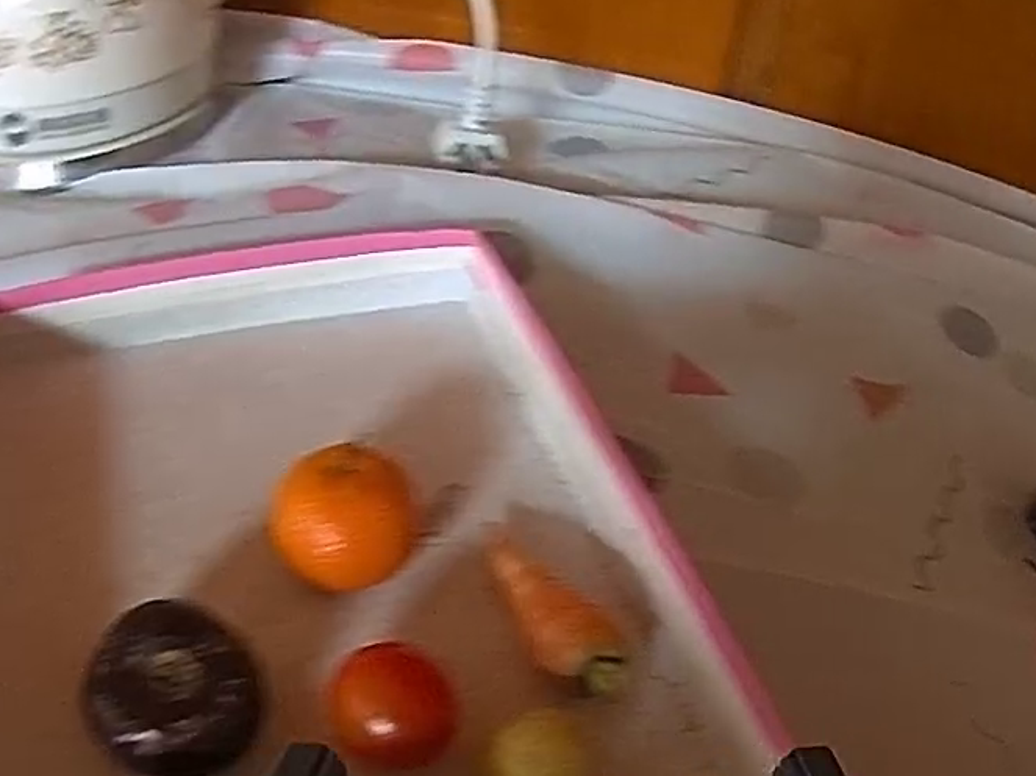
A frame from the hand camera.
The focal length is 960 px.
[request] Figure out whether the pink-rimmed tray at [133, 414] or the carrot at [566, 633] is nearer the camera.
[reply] The carrot is nearer the lens.
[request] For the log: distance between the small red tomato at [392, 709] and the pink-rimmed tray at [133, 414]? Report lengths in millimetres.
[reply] Straight line: 151 mm.
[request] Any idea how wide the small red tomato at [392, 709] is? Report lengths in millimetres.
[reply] The small red tomato at [392, 709]: about 29 mm.
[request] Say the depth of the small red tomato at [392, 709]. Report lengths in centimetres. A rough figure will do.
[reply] 21 cm from the camera.
